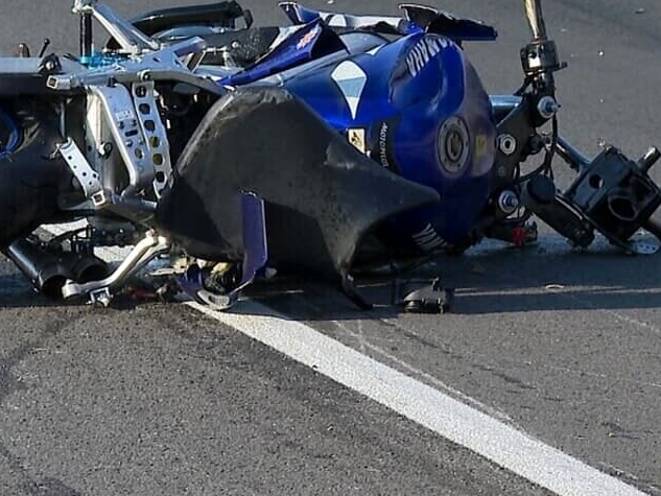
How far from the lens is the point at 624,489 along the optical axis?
10.2 meters

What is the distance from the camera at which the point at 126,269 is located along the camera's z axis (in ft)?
40.0

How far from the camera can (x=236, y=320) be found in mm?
12257

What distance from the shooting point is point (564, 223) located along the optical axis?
550 inches

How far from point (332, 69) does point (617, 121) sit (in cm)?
505

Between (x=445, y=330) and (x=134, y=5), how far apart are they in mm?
7831

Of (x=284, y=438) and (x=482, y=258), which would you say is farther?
(x=482, y=258)

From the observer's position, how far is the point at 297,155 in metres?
12.1

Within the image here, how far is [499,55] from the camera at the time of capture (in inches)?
757

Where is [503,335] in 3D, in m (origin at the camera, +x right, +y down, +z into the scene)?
(0.52, 0.26, 12.33)

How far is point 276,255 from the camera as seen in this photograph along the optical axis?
1237 centimetres

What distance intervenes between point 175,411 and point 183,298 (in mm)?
1648

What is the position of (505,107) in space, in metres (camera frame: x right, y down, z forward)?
(0.59, -0.48, 13.84)

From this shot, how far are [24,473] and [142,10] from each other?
9.82 metres

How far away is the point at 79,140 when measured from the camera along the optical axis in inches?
481

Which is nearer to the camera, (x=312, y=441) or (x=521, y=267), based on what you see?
(x=312, y=441)

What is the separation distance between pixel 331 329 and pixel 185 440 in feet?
5.77

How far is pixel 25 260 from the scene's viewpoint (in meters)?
12.5

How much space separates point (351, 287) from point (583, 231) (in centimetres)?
185

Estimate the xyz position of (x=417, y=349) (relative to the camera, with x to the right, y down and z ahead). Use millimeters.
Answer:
(252, 295, 11942)
